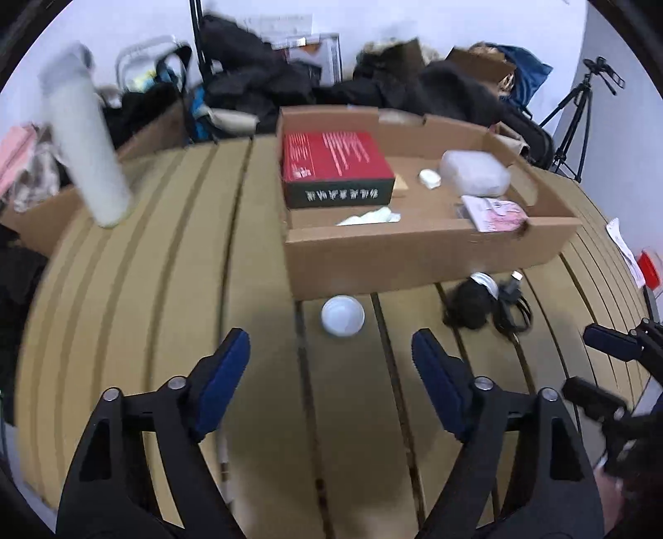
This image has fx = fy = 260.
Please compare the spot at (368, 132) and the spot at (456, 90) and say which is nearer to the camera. the spot at (368, 132)
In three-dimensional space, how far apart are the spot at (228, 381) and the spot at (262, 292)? approx. 110 millimeters
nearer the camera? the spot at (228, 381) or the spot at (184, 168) the spot at (228, 381)
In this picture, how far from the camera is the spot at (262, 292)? approx. 192 millimeters
